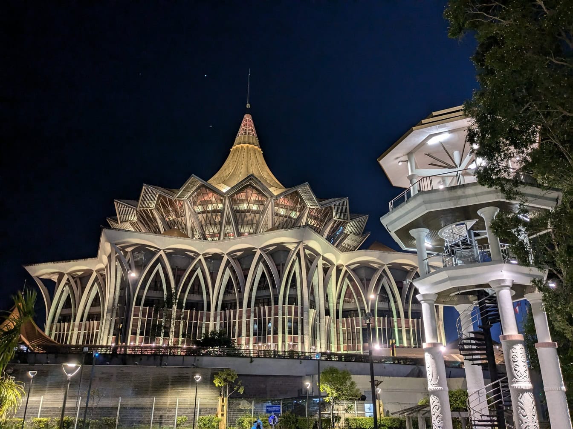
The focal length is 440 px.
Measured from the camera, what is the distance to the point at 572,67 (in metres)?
10.6

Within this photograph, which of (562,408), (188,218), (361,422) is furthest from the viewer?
(188,218)

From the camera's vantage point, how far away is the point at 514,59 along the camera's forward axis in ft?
36.0

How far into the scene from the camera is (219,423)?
27344 mm

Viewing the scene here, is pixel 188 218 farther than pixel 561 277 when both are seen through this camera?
Yes

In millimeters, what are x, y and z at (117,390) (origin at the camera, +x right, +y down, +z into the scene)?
(-11174, 11653, 29406)

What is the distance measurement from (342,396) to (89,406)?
16.0 metres

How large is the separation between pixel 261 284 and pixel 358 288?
13015 millimetres

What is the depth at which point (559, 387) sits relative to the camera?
15070mm

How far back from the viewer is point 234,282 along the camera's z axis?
5506cm

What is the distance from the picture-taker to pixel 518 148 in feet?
41.3

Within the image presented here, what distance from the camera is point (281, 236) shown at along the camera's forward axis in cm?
4978

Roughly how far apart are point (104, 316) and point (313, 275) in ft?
79.6

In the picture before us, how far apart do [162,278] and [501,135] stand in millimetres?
46730

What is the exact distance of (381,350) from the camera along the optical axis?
55500 mm

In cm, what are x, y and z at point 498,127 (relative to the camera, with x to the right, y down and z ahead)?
(580, -237, 1216)

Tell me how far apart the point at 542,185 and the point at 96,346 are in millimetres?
36511

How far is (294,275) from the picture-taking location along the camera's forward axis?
53656mm

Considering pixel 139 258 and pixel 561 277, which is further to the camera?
pixel 139 258

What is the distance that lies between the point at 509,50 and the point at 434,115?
7.22 meters

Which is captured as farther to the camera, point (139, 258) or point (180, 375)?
point (139, 258)

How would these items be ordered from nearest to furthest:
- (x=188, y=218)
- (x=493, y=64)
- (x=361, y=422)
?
1. (x=493, y=64)
2. (x=361, y=422)
3. (x=188, y=218)

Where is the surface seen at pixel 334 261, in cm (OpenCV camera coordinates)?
(608, 586, 5588)
